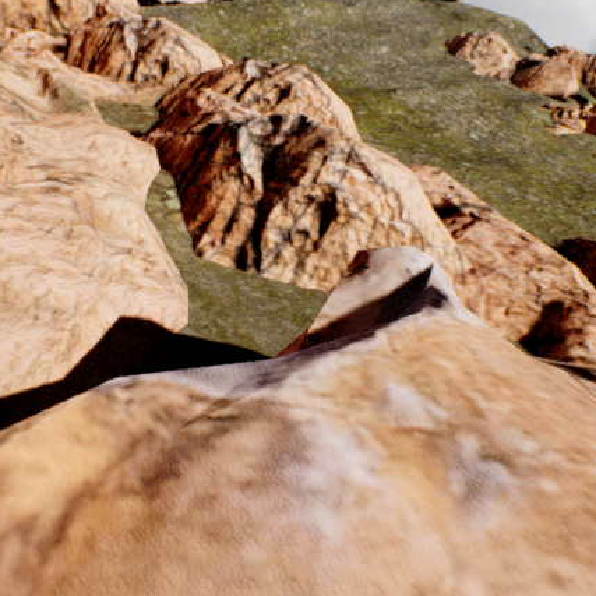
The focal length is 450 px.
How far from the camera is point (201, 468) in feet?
11.2

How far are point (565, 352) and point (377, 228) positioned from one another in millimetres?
8688

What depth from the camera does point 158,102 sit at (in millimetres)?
36718

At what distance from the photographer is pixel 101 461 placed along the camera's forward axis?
3079 millimetres

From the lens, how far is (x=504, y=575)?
11.0 ft

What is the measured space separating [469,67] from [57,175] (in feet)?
266

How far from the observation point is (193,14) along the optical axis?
64.8 metres

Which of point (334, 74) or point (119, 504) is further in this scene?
point (334, 74)

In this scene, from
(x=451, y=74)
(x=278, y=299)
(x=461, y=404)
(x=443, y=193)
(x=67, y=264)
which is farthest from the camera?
(x=451, y=74)

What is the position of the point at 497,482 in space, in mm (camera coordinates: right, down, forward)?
(1644, 1526, 4023)

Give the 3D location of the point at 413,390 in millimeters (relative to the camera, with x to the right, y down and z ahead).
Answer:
(1199, 957, 4945)

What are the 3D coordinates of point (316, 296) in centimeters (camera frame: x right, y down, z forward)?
(67, -12, 1875)

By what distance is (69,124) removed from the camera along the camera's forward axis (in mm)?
21908

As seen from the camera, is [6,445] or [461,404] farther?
[461,404]

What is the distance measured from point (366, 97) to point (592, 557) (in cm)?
5869

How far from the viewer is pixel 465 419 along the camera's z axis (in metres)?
4.70

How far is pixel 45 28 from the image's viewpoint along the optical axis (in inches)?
1984

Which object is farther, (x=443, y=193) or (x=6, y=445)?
(x=443, y=193)

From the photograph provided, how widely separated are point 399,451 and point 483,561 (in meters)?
0.95

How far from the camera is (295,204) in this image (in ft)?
62.6

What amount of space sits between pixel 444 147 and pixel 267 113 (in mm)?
24723

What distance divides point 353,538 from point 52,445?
217cm

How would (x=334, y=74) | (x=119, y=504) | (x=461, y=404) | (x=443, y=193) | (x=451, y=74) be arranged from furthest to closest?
(x=451, y=74) > (x=334, y=74) > (x=443, y=193) > (x=461, y=404) > (x=119, y=504)
